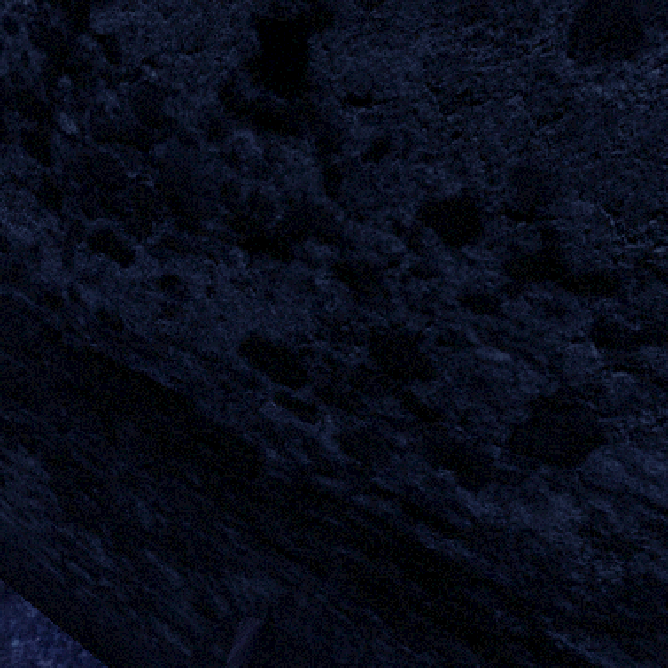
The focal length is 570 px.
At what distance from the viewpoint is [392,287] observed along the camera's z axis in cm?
191

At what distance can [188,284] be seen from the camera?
2250 mm

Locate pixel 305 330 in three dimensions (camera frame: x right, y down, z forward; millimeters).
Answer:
(-116, -6, 2093)

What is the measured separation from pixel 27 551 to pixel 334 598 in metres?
2.38

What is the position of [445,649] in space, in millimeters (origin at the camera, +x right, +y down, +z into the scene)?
(437, 1276, 2278)

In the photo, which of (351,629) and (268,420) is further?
(351,629)

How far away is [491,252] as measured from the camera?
1754 millimetres

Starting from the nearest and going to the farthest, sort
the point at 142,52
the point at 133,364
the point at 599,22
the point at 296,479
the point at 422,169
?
the point at 599,22 < the point at 422,169 < the point at 142,52 < the point at 296,479 < the point at 133,364

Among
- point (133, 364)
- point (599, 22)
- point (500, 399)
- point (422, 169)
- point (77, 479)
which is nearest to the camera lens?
point (599, 22)

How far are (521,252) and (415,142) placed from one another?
1.45 ft

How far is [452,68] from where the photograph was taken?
5.42 ft

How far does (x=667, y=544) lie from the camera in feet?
5.92

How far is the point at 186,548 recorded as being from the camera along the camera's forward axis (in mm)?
2784

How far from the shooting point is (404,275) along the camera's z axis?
1879 millimetres

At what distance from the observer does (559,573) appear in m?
1.98

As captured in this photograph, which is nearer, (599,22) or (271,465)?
(599,22)

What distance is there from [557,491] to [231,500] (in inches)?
53.9

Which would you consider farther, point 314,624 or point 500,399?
point 314,624

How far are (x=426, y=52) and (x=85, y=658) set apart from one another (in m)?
4.05

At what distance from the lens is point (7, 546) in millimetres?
3639

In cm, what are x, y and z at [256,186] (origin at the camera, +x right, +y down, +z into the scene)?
(-28, -51, 200)

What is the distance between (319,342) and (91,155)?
1.23m

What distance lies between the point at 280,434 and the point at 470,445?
749 mm
